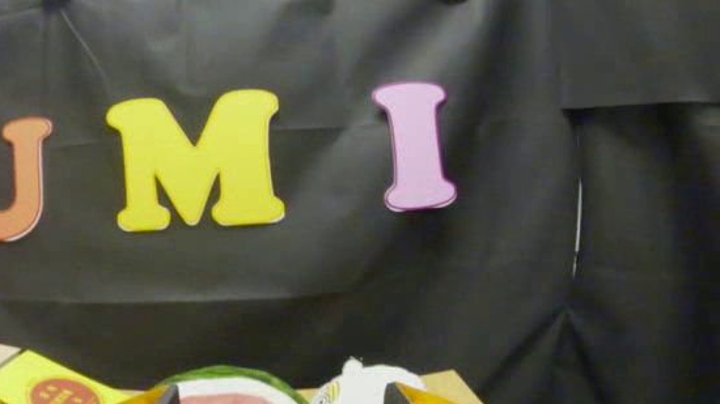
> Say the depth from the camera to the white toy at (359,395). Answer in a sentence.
The camera is 59 centimeters from the white toy at (359,395).
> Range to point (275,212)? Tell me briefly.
Roughly 83 centimeters from the viewpoint.
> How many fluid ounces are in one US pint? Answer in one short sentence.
One US pint is 16 US fluid ounces.
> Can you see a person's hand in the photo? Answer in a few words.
No, no hand is visible.
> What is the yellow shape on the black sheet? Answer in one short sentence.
It is a cut-out of the letter M.
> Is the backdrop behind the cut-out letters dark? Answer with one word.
Yes
